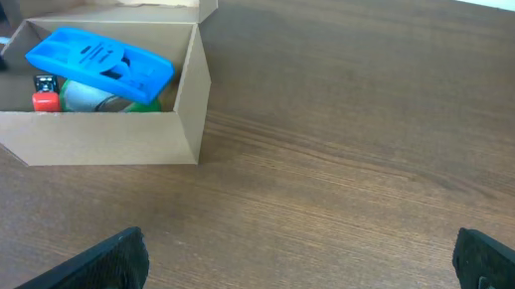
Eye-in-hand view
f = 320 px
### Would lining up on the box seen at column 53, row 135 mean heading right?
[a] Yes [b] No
[b]

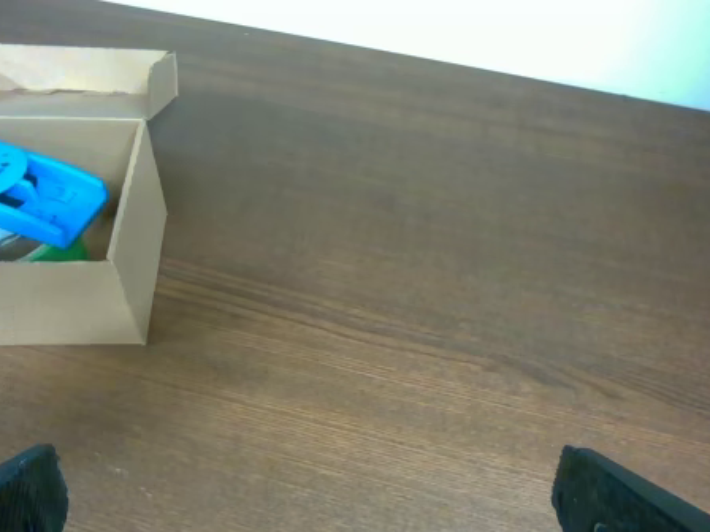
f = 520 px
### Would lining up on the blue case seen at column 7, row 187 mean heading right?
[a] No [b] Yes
[a]

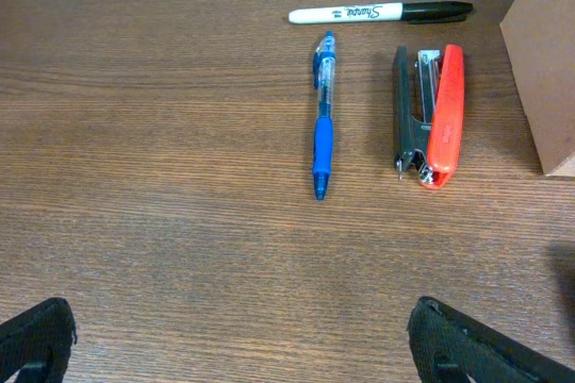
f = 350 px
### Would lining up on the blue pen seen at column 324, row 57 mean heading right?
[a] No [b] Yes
[b]

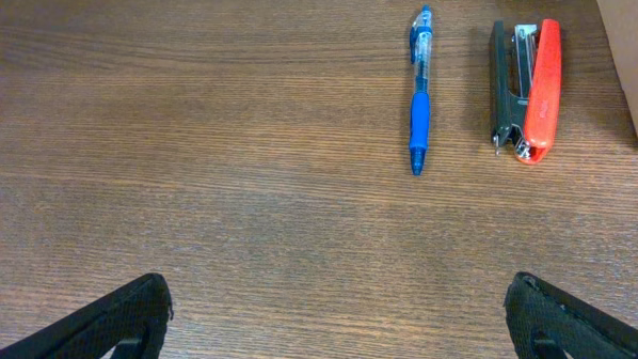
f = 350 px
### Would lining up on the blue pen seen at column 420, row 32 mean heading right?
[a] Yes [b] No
[a]

